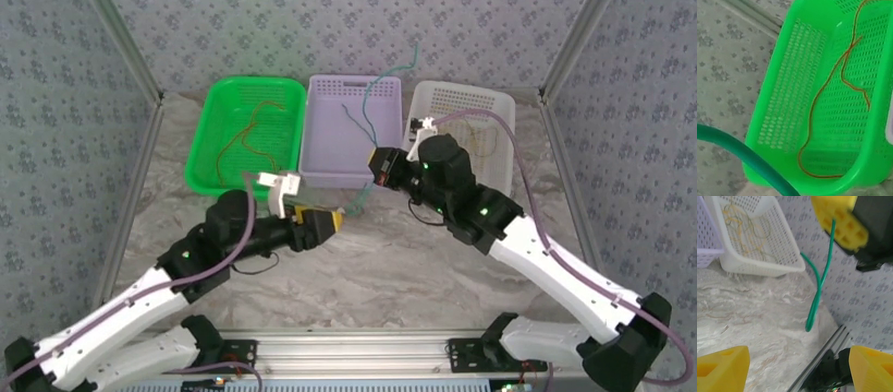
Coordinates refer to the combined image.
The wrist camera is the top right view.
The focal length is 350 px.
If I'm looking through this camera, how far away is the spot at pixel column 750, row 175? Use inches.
The spot at pixel column 750, row 175 sits about 20.9 in away.
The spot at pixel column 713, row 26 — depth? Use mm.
Roughly 820 mm.
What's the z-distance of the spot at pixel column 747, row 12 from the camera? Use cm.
Somewhere near 86.5 cm.
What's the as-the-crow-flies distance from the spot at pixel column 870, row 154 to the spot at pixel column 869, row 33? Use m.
They're about 0.289 m apart.
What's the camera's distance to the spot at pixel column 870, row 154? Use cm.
Roughly 37.2 cm.
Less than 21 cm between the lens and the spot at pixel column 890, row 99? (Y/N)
N.
